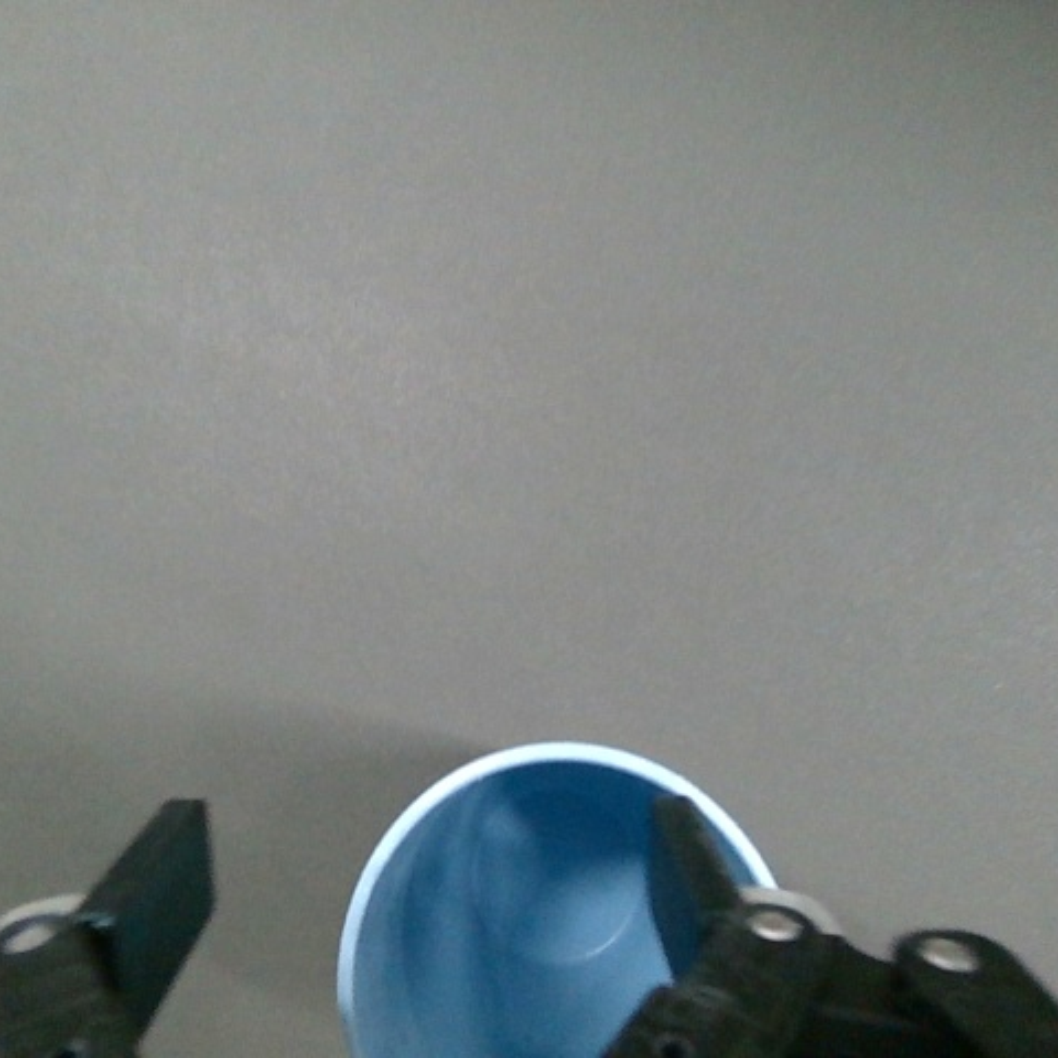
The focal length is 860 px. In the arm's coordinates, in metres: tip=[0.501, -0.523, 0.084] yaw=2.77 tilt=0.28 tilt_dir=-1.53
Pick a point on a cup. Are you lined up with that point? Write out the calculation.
Cup: at (536, 926)
Going straight down, the gripper lands at: (480, 806)
Error right in the image: about 0.014 m
Error up in the image: about -0.033 m
Image right, in the arm's axes = (cos(yaw), sin(yaw)) = (cos(2.77), sin(2.77)) = (-0.932, 0.363)
Image up, in the arm's axes = (-sin(yaw), cos(yaw)) = (-0.363, -0.932)
Move = error right * image right + error up * image up = 0.014 * (-0.932, 0.363) + (-0.033) * (-0.363, -0.932) = (-0.001, 0.036) m
New position = tip + move = (0.501, -0.523) + (-0.001, 0.036) = (0.500, -0.487) m
Distance to move = sqrt((-0.001)^2 + 0.036^2) = 0.036 m
Lined up (within 0.02 m)? 0.036 >= 0.02, so no
